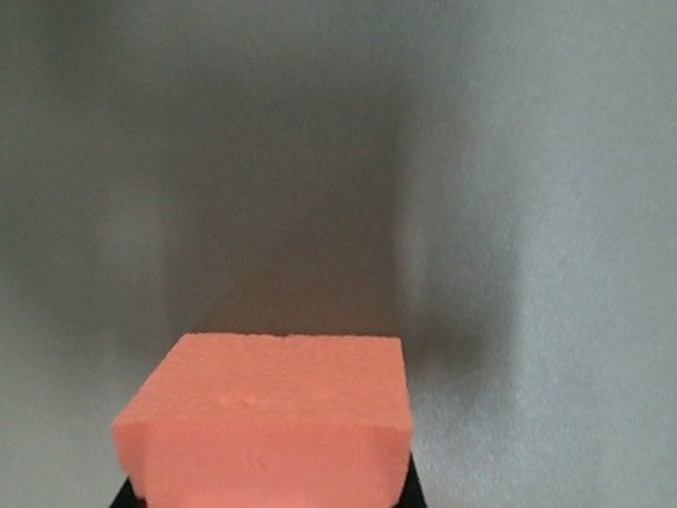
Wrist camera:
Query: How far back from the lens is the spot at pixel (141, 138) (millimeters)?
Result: 177 mm
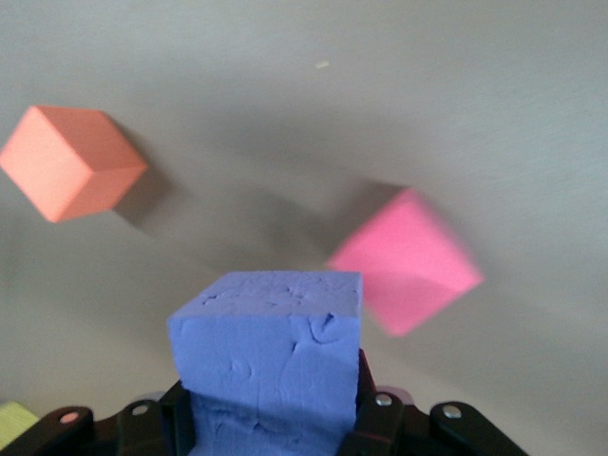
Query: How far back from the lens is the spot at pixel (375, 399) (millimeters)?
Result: 114 mm
